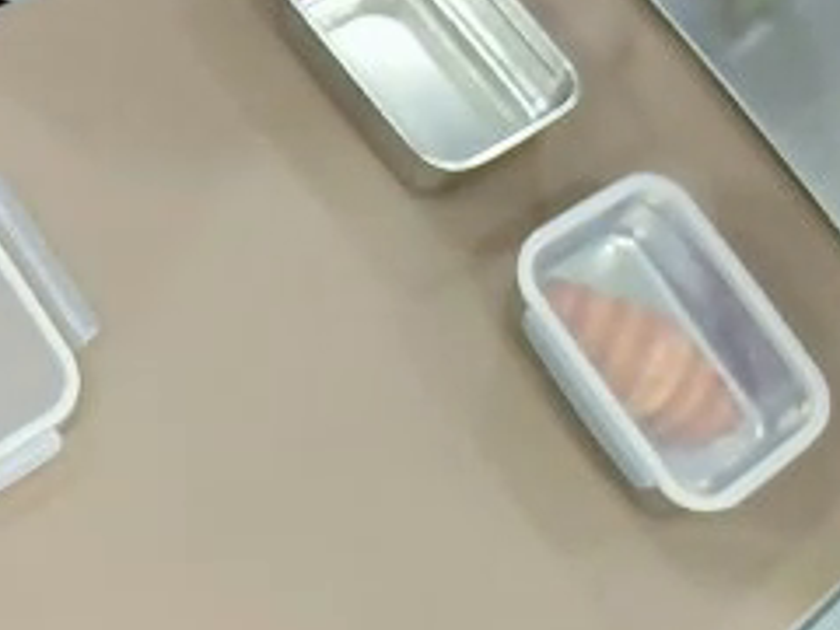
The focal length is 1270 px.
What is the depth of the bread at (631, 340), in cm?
78.8
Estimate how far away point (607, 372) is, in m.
0.755
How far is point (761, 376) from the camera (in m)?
0.745
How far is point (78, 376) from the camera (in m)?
0.702
